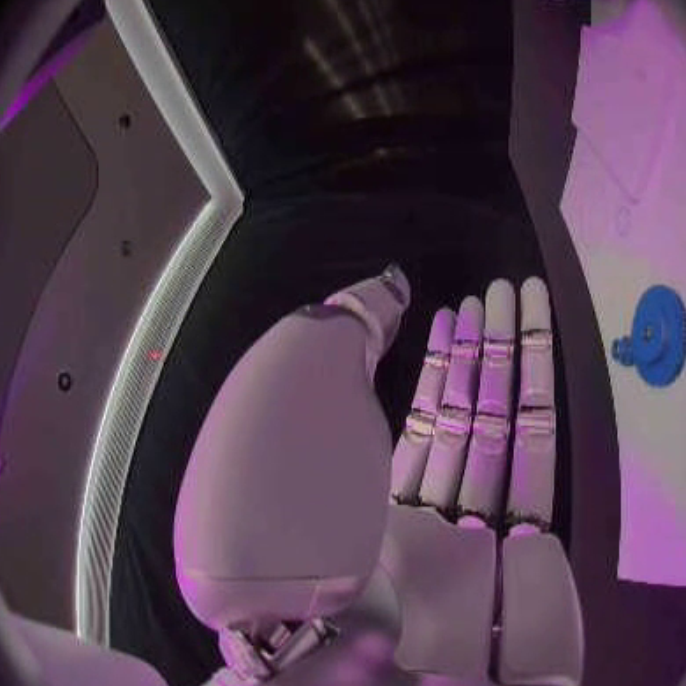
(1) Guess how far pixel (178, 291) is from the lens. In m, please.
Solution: around 1.49 meters
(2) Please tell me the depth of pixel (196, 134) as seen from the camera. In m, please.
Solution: around 1.32 meters
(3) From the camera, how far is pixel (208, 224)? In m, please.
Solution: around 1.55 meters
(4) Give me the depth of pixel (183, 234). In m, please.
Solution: around 1.46 meters
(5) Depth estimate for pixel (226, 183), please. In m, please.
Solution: around 1.56 meters
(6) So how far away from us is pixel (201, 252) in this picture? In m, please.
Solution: around 1.55 meters
